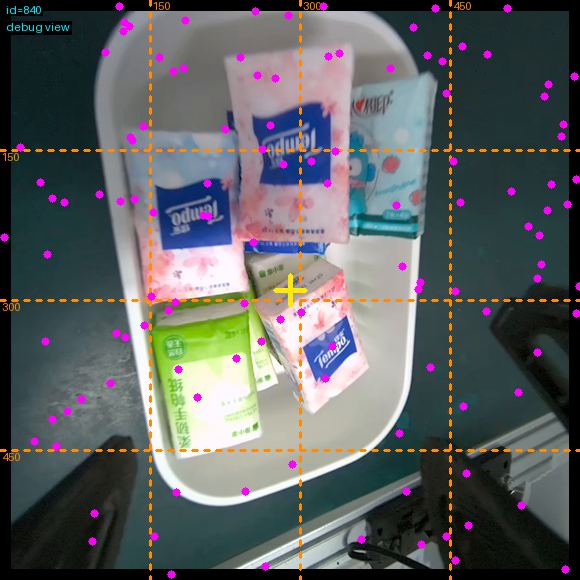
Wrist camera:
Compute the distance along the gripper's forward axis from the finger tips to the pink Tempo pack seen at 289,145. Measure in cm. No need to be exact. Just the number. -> 7
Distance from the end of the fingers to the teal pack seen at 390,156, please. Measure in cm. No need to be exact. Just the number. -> 13
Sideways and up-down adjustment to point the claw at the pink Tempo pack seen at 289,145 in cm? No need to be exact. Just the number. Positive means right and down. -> 0, -8
